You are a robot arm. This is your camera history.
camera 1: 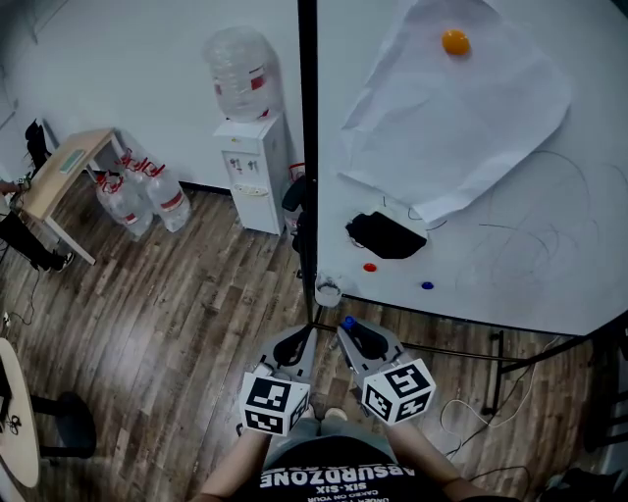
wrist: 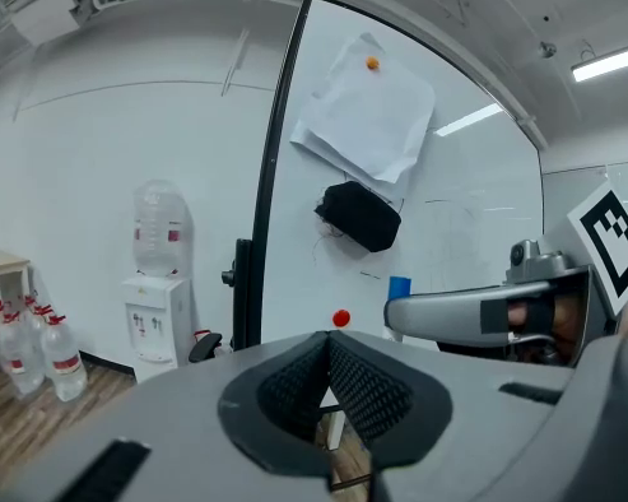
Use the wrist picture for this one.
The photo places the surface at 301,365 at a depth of eight centimetres.
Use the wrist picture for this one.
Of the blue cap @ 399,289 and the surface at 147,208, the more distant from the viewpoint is the surface at 147,208.
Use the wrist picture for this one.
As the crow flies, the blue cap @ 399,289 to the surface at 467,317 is five centimetres.
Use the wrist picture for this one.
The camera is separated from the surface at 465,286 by thirty-nine centimetres.
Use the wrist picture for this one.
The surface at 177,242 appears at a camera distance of ninety-one centimetres.
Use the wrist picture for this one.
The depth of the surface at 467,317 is nine centimetres.
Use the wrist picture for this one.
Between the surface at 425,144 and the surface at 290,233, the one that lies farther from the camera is the surface at 425,144.
